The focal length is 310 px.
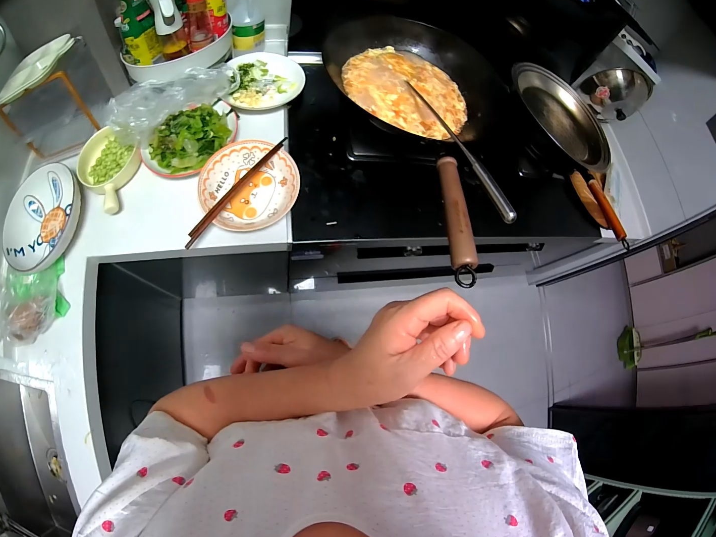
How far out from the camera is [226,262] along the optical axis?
1.116 metres

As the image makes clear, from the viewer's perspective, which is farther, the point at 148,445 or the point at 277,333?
the point at 277,333

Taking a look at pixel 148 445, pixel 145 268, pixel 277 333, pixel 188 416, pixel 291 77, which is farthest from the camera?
pixel 145 268

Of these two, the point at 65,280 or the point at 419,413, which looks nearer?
the point at 419,413

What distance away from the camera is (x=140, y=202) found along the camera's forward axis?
1.566 feet

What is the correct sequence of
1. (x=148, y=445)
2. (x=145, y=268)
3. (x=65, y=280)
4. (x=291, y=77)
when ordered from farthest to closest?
(x=145, y=268) > (x=291, y=77) > (x=65, y=280) > (x=148, y=445)

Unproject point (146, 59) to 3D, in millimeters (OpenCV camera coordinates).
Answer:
(-386, -395, 379)

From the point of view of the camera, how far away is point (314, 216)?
0.527 metres

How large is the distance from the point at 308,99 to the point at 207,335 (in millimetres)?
964

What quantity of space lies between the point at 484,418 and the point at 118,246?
64.6cm

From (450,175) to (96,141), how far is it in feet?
2.190

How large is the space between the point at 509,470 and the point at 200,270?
1.249m

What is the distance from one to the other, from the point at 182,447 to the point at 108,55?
2.340 feet

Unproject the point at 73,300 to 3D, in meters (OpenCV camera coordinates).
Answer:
(-0.513, 0.061, 0.384)

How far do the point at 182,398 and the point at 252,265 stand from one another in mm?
970

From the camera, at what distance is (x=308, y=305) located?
1.208 m

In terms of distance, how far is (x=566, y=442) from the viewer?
0.739 feet

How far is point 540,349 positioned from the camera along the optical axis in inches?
56.83

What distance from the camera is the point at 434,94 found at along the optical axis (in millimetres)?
536

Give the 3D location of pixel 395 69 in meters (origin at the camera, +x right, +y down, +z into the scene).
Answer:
(0.085, -0.401, 0.535)

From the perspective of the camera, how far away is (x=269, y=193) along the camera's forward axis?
51.9 centimetres

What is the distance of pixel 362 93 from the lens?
49.2 centimetres

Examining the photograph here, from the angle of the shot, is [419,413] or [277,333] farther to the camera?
[277,333]
